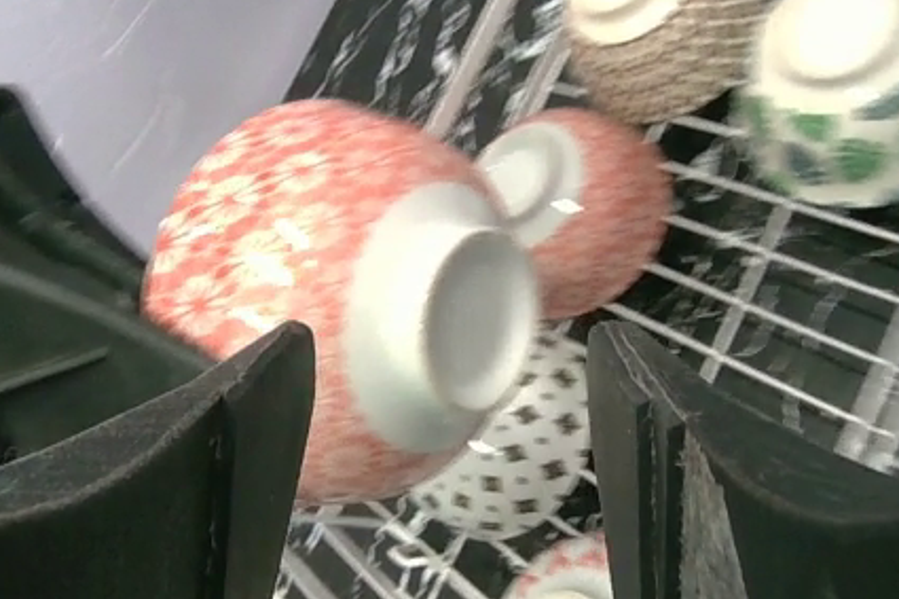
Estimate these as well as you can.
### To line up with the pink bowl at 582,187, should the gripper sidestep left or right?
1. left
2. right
2

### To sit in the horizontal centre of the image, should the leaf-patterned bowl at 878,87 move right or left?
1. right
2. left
2

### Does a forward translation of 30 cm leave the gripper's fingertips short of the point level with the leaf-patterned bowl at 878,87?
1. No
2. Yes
1

